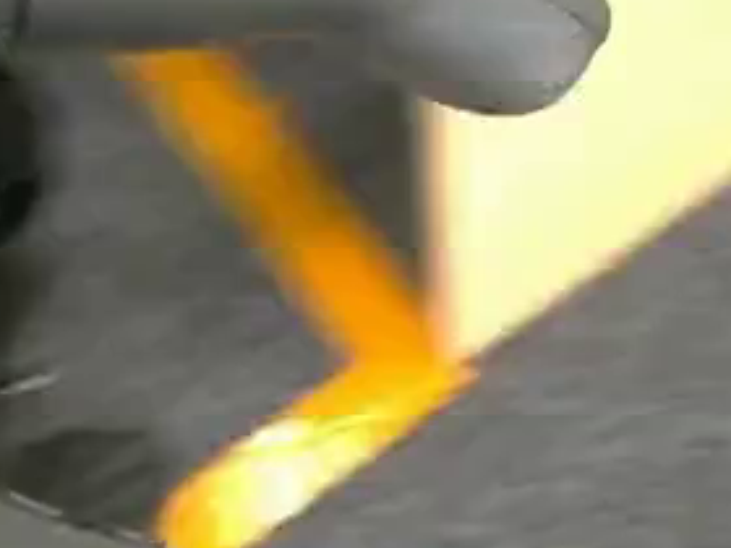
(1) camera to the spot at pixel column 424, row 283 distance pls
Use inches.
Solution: 33.9
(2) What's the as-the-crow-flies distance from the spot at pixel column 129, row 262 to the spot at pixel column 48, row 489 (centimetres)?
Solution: 17.8
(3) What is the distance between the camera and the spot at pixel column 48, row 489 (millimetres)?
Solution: 798
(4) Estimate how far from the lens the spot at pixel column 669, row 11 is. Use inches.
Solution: 25.4
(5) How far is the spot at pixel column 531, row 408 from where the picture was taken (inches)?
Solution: 31.7
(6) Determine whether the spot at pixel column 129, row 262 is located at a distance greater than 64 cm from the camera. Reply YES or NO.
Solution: YES.
